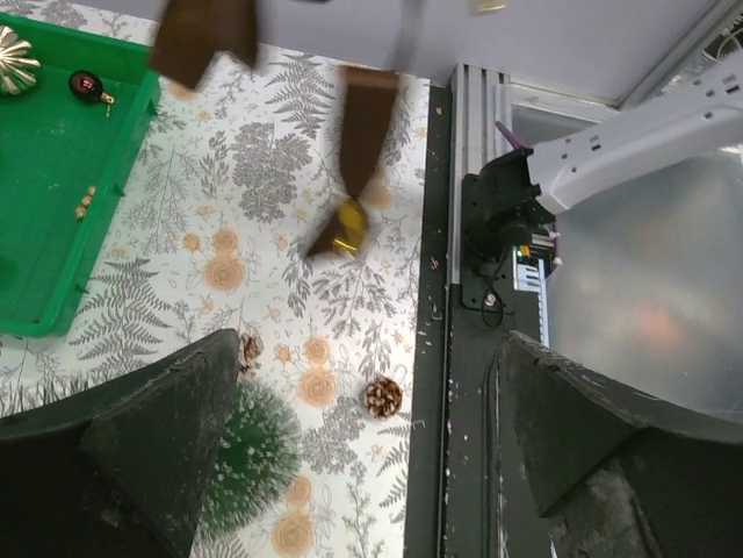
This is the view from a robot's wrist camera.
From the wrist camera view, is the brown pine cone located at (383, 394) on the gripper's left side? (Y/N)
N.
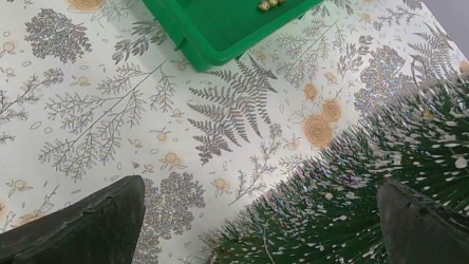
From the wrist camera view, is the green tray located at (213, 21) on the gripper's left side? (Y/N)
Y.
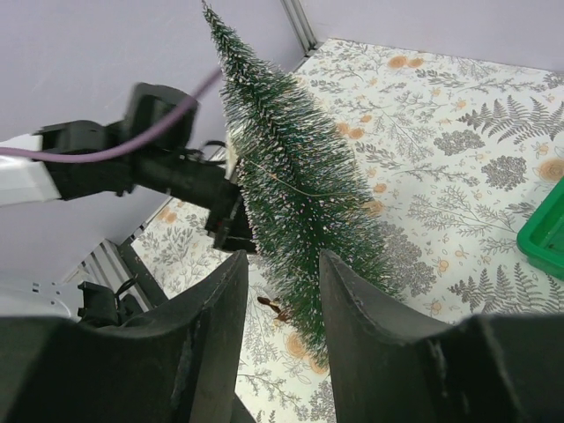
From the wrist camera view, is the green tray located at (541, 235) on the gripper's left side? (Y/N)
N.
